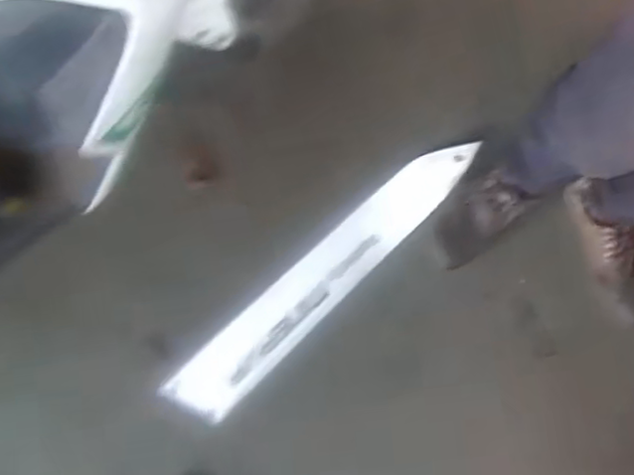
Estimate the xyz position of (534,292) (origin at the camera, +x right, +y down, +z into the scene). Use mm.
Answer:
(374, 95, 1155)

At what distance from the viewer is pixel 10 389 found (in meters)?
1.08

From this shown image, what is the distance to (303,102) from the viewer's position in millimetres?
1242

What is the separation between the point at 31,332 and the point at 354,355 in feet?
1.81

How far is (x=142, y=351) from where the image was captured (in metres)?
1.19

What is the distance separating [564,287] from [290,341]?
0.48 meters

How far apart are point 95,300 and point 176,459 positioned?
1.014 feet

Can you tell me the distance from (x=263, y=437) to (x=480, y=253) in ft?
1.60

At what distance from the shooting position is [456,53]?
4.107 ft

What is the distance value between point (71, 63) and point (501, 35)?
85.3 centimetres

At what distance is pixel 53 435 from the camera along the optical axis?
3.539ft

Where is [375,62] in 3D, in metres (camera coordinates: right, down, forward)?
(0.107, -0.324, 1.239)

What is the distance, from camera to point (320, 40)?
1.19m

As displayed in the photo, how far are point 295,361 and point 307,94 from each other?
0.48 m

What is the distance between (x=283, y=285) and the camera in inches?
47.58

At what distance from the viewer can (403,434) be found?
117.7 centimetres

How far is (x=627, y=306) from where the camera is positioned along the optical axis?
1.14 m

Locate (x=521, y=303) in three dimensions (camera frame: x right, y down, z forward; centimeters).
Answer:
(35.3, 11.4, 116.0)
